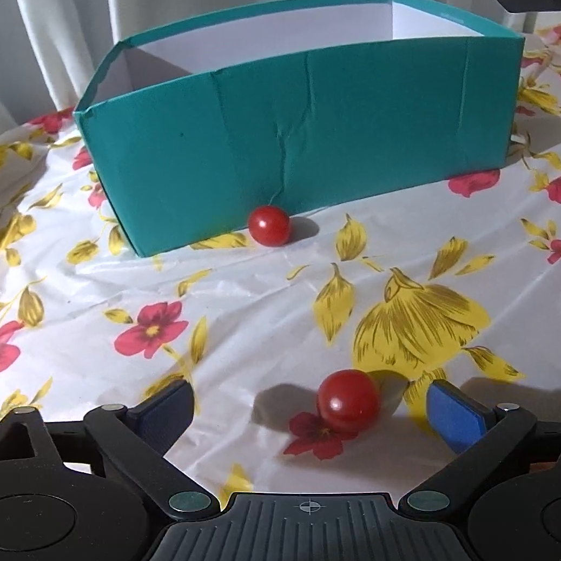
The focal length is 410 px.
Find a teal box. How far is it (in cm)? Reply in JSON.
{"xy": [299, 106], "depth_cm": 20.8}
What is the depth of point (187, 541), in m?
0.05
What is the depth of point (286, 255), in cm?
24.0
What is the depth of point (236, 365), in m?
0.19
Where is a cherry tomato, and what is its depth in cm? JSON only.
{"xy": [348, 396], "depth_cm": 16.0}
